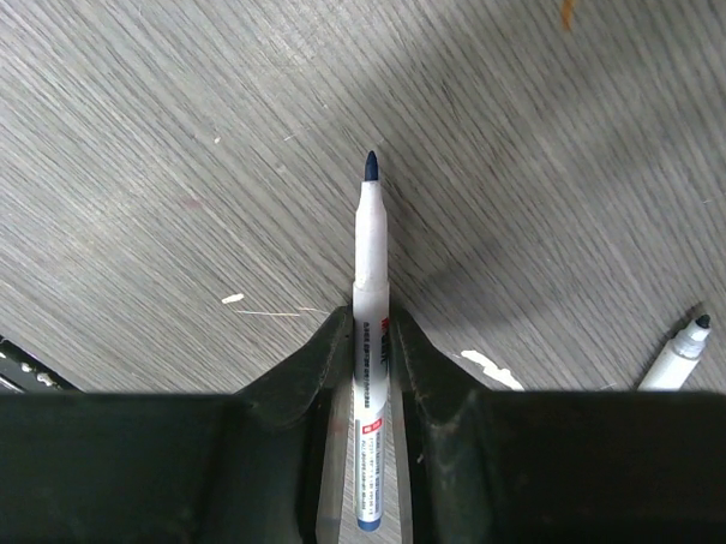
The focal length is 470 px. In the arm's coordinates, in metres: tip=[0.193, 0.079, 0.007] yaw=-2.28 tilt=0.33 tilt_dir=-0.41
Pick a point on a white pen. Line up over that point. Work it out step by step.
White pen: at (678, 358)
Where the gripper would land: (370, 317)
Offset right in the picture ≈ 0.091 m
Offset up in the picture ≈ -0.001 m
Picture right, in the arm's axes = (cos(yaw), sin(yaw)) = (cos(-2.28), sin(-2.28)) = (-0.651, -0.759)
Picture up, in the arm's axes = (-sin(yaw), cos(yaw)) = (0.759, -0.651)
Move = offset right * picture right + offset up * picture up = 0.091 * (-0.651, -0.759) + (-0.001) * (0.759, -0.651) = (-0.060, -0.068) m
Target = tip + move = (0.193, 0.079) + (-0.060, -0.068) = (0.133, 0.011) m
Length of the move = sqrt((-0.060)^2 + (-0.068)^2) = 0.091 m
Already lined up (within 0.02 m)? 0.091 >= 0.02, so no
